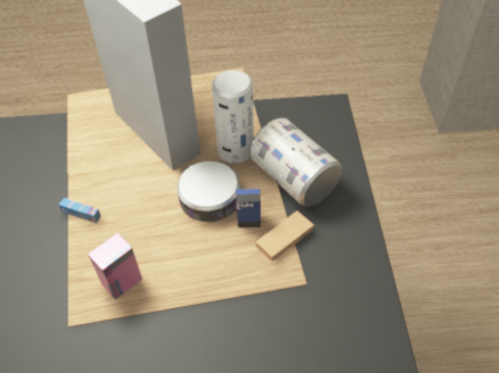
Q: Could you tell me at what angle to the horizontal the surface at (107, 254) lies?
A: approximately 0 degrees
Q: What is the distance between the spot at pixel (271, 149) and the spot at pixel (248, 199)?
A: approximately 8.4 cm
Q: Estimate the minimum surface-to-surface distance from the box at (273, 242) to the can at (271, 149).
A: approximately 0.9 cm
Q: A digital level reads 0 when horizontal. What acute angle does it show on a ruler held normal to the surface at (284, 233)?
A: approximately 90 degrees
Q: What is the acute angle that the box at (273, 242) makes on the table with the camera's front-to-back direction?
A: approximately 50 degrees
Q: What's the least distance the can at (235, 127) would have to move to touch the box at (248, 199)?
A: approximately 8.9 cm
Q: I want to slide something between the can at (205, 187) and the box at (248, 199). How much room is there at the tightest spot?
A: approximately 0.5 cm
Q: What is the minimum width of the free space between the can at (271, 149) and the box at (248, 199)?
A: approximately 3.8 cm
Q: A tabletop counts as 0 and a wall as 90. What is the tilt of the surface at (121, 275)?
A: approximately 90 degrees
